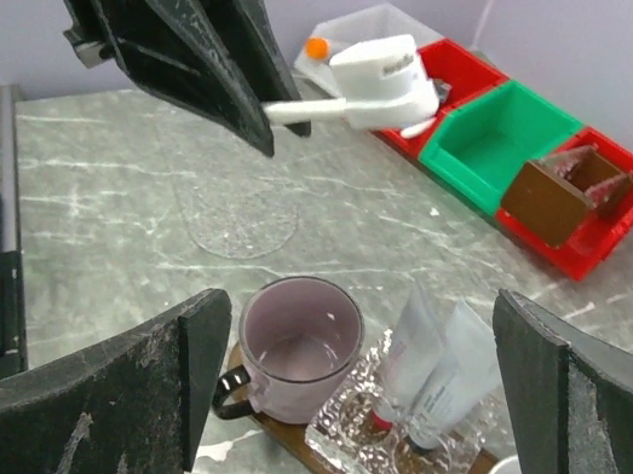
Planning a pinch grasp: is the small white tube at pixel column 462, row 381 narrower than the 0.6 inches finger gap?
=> No
